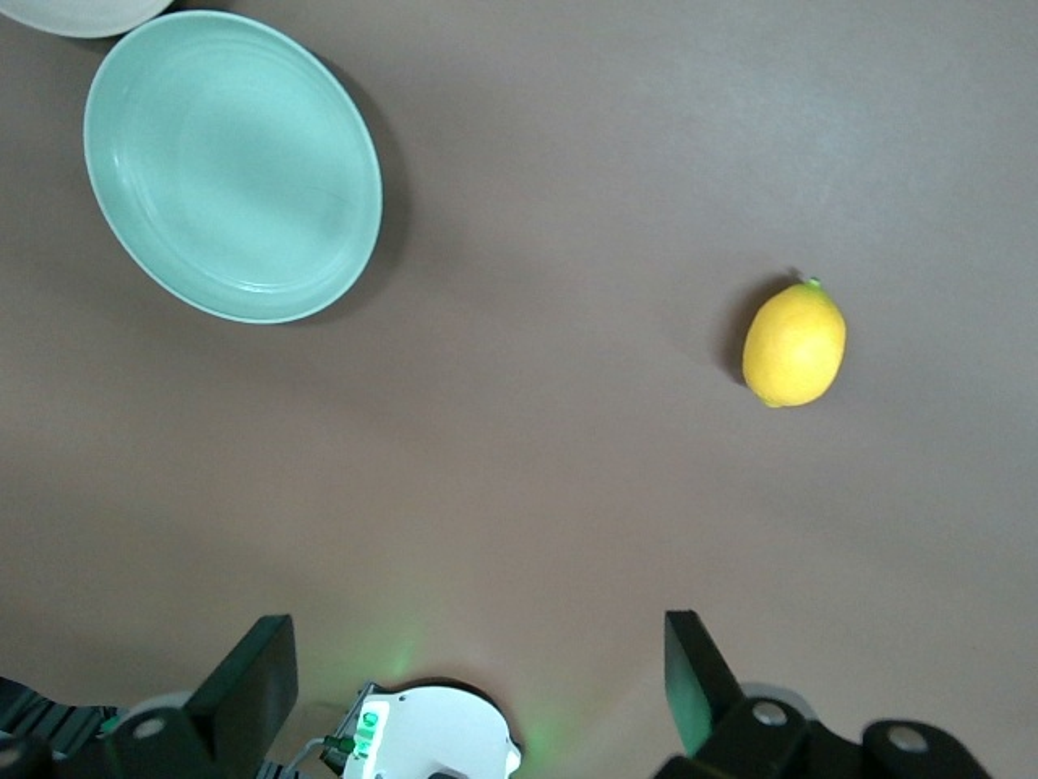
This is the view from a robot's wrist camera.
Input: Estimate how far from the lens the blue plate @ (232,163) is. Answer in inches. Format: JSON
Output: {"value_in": 16.9}
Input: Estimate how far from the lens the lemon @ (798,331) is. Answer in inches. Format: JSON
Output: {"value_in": 16.2}
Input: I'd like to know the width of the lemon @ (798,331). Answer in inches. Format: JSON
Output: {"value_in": 2.9}
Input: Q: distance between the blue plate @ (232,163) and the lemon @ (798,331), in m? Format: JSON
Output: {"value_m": 0.399}
